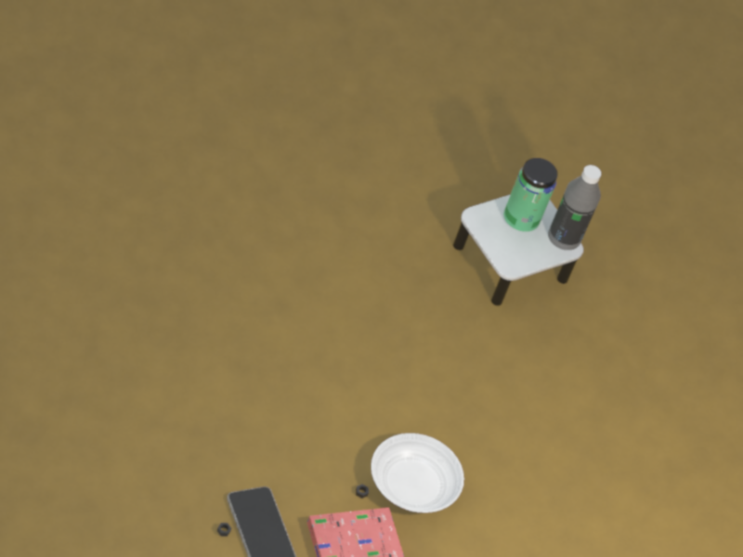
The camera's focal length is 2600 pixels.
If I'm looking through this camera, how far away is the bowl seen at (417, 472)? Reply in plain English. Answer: The camera is separated from the bowl seen at (417, 472) by 13.9 feet.
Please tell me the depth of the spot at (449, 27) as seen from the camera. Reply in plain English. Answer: As far as I can tell, the spot at (449, 27) is 16.1 feet from the camera.
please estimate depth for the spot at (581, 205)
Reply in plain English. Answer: The spot at (581, 205) is at a depth of 14.5 feet.
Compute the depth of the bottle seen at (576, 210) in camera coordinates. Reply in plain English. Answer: The estimated depth of the bottle seen at (576, 210) from the camera is 14.5 feet.
